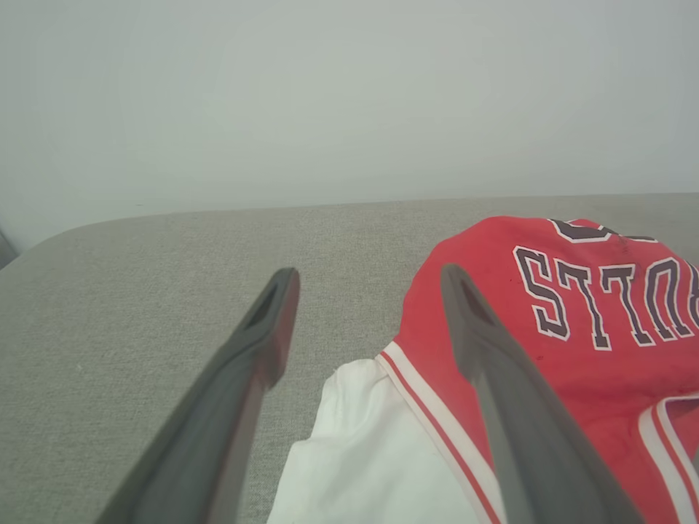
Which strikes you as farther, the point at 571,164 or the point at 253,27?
the point at 571,164

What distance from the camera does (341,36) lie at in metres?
0.52

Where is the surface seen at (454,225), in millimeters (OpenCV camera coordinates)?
(122, -42, 403)

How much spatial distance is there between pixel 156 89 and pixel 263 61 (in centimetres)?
17.3

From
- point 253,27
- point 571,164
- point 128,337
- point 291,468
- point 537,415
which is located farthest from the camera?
point 571,164

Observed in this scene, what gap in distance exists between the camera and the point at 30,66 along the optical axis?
1.792ft

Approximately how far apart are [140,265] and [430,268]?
11.50 inches

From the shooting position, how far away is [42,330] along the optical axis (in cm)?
31.2

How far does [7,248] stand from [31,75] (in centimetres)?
35.4

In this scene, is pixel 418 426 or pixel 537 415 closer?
pixel 537 415

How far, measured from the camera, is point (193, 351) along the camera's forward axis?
275 millimetres

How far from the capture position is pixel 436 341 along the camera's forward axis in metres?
0.24

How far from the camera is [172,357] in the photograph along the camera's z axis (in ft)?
0.89

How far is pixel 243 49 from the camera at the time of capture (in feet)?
1.75

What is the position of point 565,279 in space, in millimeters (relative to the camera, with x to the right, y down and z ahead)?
(156, 13, 242)

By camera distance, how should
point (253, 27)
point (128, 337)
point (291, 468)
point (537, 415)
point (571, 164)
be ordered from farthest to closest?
point (571, 164), point (253, 27), point (128, 337), point (291, 468), point (537, 415)

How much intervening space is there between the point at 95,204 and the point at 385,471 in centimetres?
71.3

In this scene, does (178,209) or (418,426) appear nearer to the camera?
(418,426)

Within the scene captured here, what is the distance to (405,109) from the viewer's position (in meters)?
0.58

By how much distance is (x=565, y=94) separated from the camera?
1.834ft

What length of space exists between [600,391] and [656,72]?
64.4 centimetres

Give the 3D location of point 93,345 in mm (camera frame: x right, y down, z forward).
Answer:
(-196, 64, 291)

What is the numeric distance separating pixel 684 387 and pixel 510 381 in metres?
0.23
